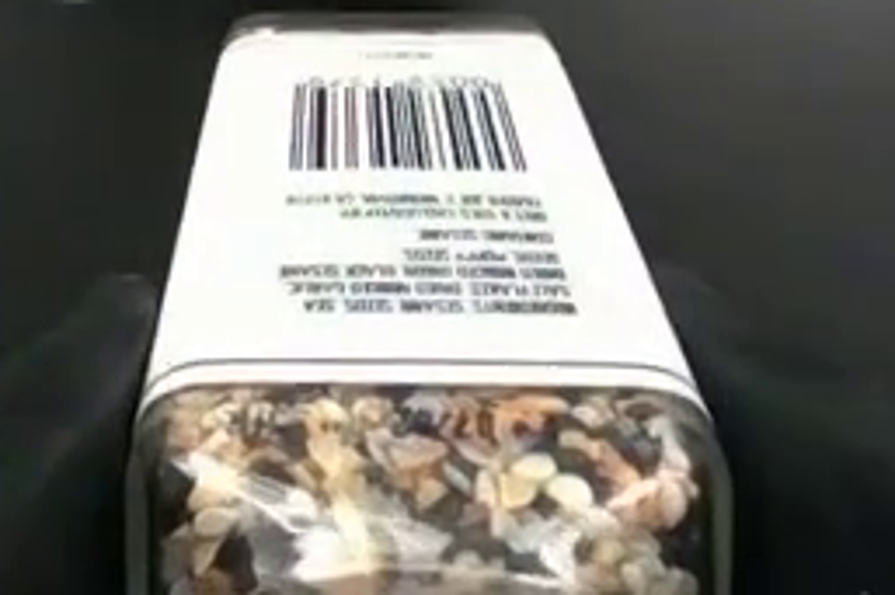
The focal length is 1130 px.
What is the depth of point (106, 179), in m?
0.171
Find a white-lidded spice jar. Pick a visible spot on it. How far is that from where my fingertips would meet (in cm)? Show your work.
Where the fingertips would meet: at (397, 335), depth ≈ 11.0 cm
White-lidded spice jar: at (426, 436), depth ≈ 7.1 cm
Forward = object depth - fingertip depth = 7.1 - 11.0 = -3.9 cm
Right of the fingertips ≈ -0.2 cm
Down from the fingertips ≈ 0.0 cm
Straight-line distance = √(forward² + right² + down²) = √((-3.9)² + (-0.2)² + 0.0²) = 3.9 cm
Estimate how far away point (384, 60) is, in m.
0.121
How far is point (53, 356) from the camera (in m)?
0.085
